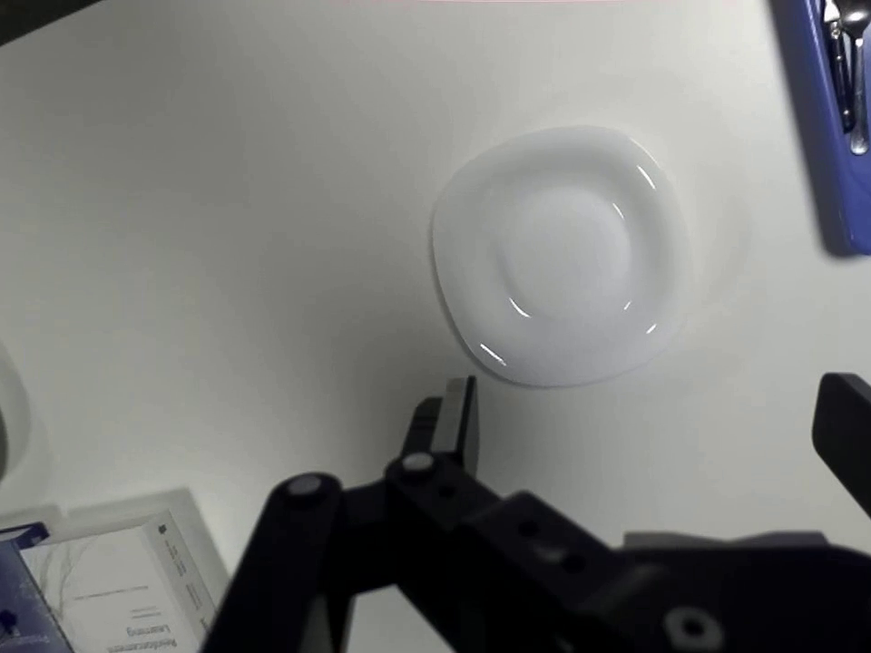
Q1. What's the actual width across the white plate at x=562, y=257? Answer in cm. Round it. Tell me briefly.
A1. Looks like 23cm.

Q2. depth of the white plate at x=562, y=257
Answer in cm. Round it. Tell me briefly.
A2. It's about 55cm away.

